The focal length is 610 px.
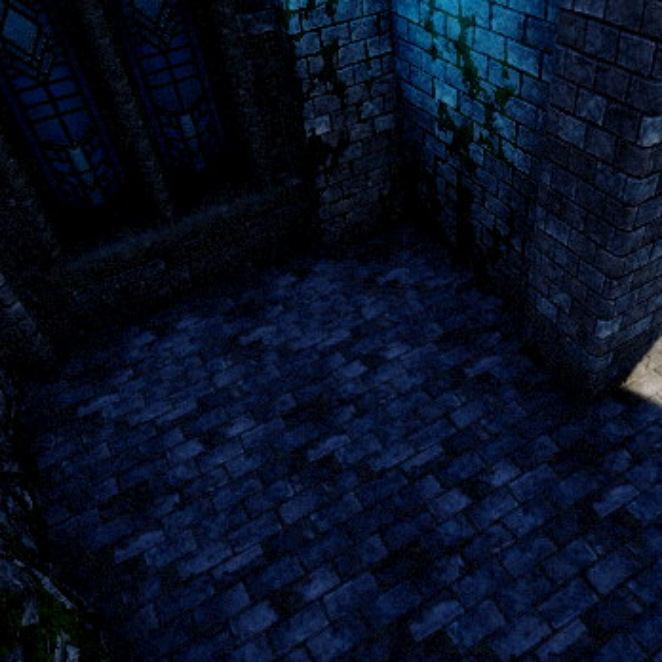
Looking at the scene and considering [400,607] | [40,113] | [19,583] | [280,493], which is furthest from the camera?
[40,113]

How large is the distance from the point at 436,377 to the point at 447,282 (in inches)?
49.1

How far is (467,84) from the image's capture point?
4854mm

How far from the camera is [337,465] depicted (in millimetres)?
4699

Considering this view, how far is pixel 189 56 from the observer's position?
17.6ft

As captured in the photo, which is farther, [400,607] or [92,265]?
[92,265]

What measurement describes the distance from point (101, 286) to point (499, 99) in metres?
3.98

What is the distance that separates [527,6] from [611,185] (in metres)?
1.41

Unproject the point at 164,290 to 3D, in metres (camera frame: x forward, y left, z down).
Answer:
(6.29, 1.65, -0.43)

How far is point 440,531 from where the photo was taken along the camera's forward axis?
4201 mm

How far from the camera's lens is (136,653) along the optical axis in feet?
13.0

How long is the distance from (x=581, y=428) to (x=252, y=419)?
263 centimetres

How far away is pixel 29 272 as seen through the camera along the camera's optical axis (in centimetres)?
556

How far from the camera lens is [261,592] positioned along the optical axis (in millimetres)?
4105

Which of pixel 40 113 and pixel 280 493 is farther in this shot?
pixel 40 113

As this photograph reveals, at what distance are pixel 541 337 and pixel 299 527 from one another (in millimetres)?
2402

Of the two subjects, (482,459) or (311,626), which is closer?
(311,626)

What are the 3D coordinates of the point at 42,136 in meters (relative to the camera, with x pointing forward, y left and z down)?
(5.26, 2.41, -1.66)

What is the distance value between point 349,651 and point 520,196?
3518mm

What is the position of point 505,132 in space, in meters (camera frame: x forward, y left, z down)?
(4.66, -1.39, -1.58)

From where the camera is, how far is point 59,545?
458cm

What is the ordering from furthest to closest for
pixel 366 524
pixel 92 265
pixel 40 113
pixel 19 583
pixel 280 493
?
pixel 92 265, pixel 40 113, pixel 280 493, pixel 366 524, pixel 19 583

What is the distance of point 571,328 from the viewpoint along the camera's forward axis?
4445 mm
